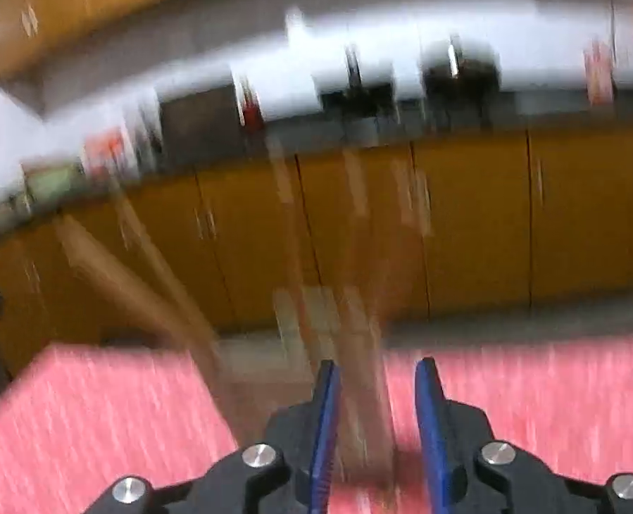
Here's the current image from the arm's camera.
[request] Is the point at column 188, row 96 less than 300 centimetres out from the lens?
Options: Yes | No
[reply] Yes
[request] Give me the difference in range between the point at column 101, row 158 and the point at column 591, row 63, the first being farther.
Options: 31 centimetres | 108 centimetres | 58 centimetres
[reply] 58 centimetres
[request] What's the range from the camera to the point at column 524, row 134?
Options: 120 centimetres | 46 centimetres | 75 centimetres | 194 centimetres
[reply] 120 centimetres
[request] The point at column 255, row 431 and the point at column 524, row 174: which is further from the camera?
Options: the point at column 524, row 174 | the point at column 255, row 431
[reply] the point at column 524, row 174
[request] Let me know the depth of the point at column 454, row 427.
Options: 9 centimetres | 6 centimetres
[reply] 9 centimetres
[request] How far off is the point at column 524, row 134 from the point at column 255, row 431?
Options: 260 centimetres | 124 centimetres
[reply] 124 centimetres
